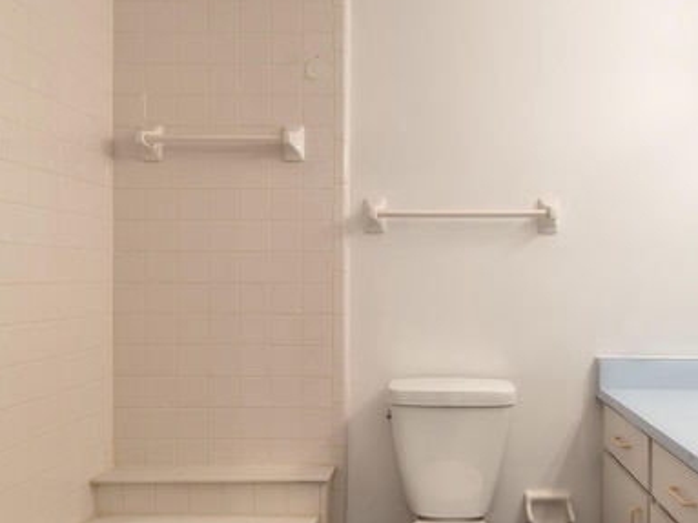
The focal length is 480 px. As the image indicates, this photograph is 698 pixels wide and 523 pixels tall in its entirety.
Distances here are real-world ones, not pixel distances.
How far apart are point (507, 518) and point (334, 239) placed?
1158 mm

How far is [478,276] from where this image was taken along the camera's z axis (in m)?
1.66

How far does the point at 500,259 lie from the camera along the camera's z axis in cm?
164

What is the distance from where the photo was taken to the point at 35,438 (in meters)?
1.51

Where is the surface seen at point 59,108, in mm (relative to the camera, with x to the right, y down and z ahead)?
(-825, -447, 1616)

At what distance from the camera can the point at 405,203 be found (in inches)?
67.4

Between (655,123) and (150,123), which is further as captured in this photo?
(150,123)

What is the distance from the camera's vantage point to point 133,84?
6.04 feet

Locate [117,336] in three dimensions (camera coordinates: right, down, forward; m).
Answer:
(-0.77, 0.26, 1.83)

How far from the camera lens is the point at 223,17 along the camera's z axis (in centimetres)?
179

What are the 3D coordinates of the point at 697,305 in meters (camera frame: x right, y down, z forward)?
(1.23, 0.15, 1.51)

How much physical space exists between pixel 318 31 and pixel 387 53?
0.81ft

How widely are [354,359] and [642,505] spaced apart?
3.29 ft

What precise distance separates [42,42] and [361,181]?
3.19 ft

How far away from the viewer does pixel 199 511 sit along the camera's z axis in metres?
1.67

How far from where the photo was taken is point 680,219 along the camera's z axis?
153 cm

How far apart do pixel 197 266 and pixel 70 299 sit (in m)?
0.37

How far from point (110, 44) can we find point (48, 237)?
28.6 inches

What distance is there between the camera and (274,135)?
173cm
